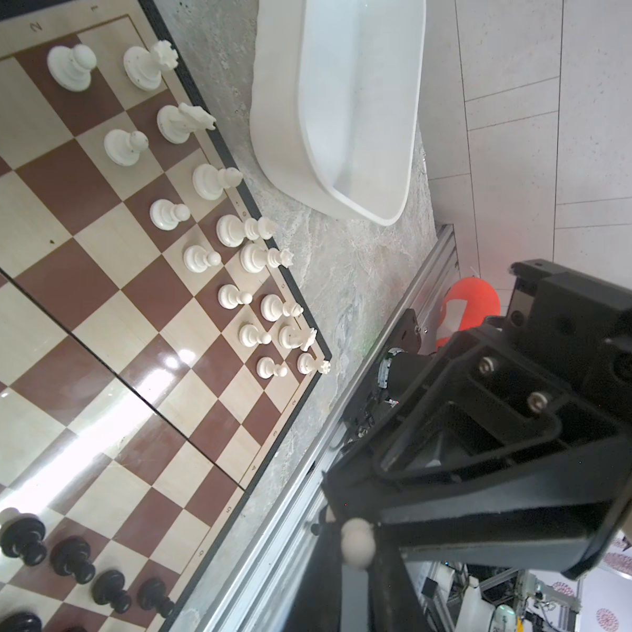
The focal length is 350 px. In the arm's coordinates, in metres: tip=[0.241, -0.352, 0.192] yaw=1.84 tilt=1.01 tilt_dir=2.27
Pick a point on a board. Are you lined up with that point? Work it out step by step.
Board: at (58, 374)
Where the gripper would land if lowered vertically: (83, 422)
Gap right in the image ≈ -0.009 m
Gap up in the image ≈ 0.026 m
Image right, in the arm's axes = (cos(yaw), sin(yaw)) = (cos(1.84), sin(1.84)) = (-0.266, 0.964)
Image up, in the arm's axes = (-sin(yaw), cos(yaw)) = (-0.964, -0.266)
Move = gap right × image right + gap up × image up = -0.009 × (-0.266, 0.964) + 0.026 × (-0.964, -0.266) = (-0.023, -0.016) m
New position = tip + move = (0.241, -0.352) + (-0.023, -0.016) = (0.218, -0.368) m
Distance to move = √((-0.023)² + (-0.016)²) = 0.028 m
Lined up (within 0.02 m)? 0.028 ≥ 0.02, so no
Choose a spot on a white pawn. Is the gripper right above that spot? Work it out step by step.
White pawn: at (69, 62)
Where the gripper would land if lowered vertically: (83, 422)
Gap right in the image ≈ 0.000 m
Gap up in the image ≈ 0.160 m
Image right, in the arm's axes = (cos(yaw), sin(yaw)) = (cos(1.84), sin(1.84)) = (-0.266, 0.964)
Image up, in the arm's axes = (-sin(yaw), cos(yaw)) = (-0.964, -0.266)
Move = gap right × image right + gap up × image up = 0.000 × (-0.266, 0.964) + 0.160 × (-0.964, -0.266) = (-0.154, -0.043) m
New position = tip + move = (0.241, -0.352) + (-0.154, -0.043) = (0.087, -0.395) m
Distance to move = √((-0.154)² + (-0.043)²) = 0.160 m
Lined up (within 0.02 m)? 0.160 ≥ 0.02, so no
